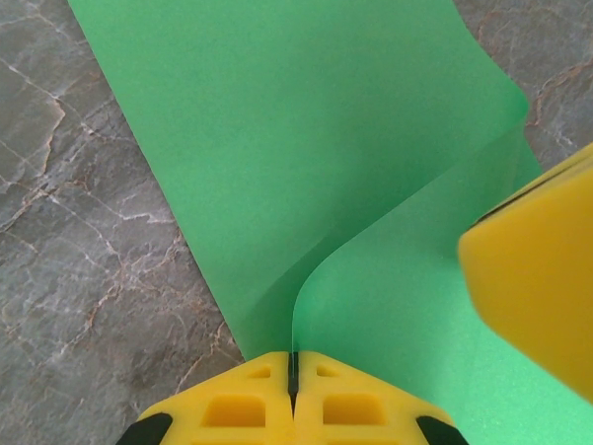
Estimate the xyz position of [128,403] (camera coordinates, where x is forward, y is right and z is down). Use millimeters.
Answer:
(90, -40, 43)

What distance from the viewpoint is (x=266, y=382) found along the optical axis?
7.4cm

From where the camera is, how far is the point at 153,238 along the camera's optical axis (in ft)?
0.309

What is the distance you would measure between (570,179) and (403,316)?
0.065 m

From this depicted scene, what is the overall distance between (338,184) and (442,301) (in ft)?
0.132

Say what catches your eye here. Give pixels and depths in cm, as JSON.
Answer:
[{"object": "paper", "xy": [302, 139], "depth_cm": 9.9}]

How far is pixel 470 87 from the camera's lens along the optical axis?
10.8 cm

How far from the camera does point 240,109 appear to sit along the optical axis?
0.098 m

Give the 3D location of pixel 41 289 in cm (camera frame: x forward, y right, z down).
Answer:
(9.0, -6.0, 1.6)

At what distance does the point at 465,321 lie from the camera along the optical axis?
0.331 feet

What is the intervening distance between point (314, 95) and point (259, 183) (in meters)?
0.027

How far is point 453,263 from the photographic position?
0.333 feet

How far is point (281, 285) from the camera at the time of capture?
3.77 inches

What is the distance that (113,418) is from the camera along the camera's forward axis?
8.9cm

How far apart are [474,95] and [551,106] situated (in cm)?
2.4
